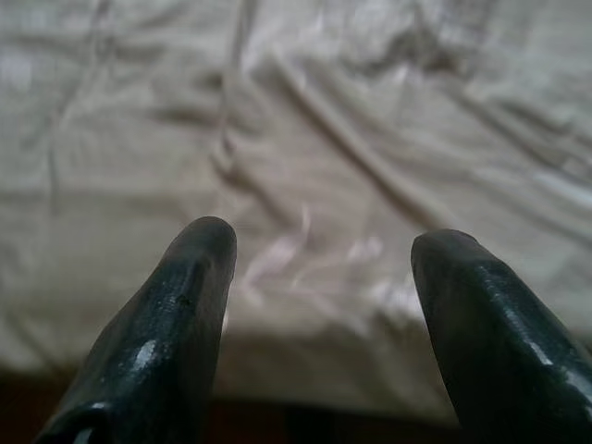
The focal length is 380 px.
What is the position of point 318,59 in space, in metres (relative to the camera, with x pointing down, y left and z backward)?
(-0.139, -0.018, -0.319)

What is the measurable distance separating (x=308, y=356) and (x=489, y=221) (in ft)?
0.549

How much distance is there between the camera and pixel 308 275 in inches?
10.39

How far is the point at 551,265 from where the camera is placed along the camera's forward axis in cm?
26.6

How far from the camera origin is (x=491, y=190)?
0.287m

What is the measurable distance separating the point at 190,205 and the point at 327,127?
126mm

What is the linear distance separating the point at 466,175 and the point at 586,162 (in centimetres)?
9.9

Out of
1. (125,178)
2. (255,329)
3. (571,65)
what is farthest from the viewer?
(571,65)

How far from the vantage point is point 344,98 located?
309 mm

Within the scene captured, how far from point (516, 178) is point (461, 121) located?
6.4 cm

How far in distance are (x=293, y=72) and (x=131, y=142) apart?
14.6cm

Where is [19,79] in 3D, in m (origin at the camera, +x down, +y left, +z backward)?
(-0.122, 0.239, -0.318)

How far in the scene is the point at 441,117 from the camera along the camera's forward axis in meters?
0.309

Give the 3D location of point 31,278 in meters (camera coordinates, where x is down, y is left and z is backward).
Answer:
(0.043, 0.194, -0.269)

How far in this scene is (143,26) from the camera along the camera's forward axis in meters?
0.337

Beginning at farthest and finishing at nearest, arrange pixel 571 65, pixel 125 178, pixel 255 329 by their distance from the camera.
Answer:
pixel 571 65 → pixel 125 178 → pixel 255 329

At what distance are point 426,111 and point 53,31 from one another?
0.340 metres

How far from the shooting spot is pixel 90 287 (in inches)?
10.46

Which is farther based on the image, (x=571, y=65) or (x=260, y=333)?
(x=571, y=65)

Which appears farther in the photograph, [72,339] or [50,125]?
[50,125]

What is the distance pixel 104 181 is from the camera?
0.288 meters

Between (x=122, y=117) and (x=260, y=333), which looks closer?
(x=260, y=333)

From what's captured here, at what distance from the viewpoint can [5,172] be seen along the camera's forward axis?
29.1 cm
